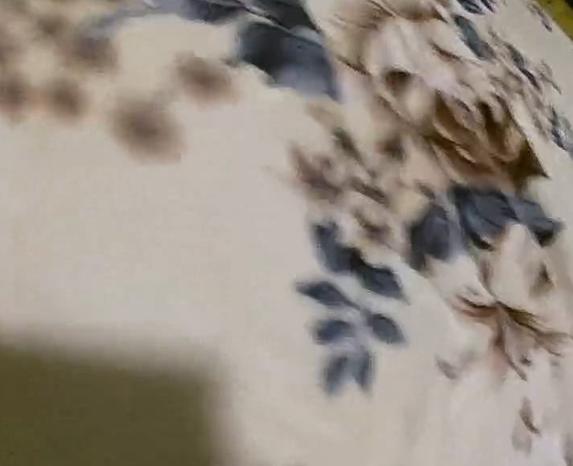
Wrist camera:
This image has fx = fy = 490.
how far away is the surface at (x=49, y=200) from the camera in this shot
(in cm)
It's about 14.8 centimetres away.
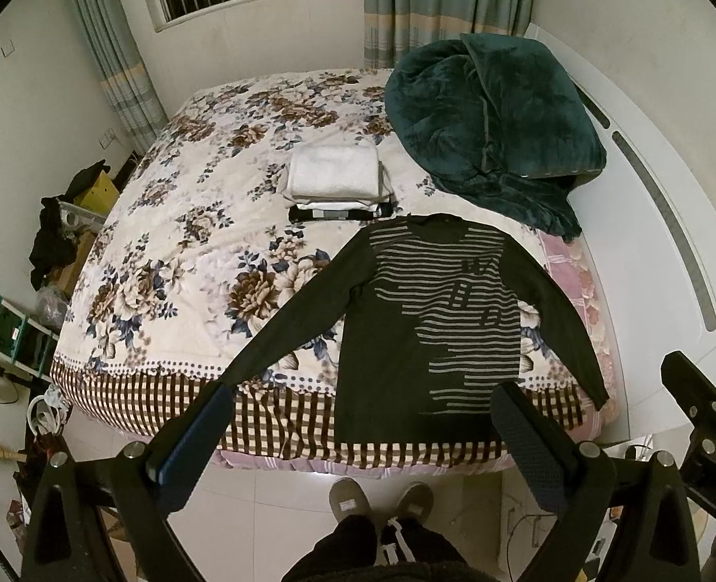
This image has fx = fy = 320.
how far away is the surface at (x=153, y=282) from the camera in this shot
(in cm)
It's about 79.1 centimetres away.
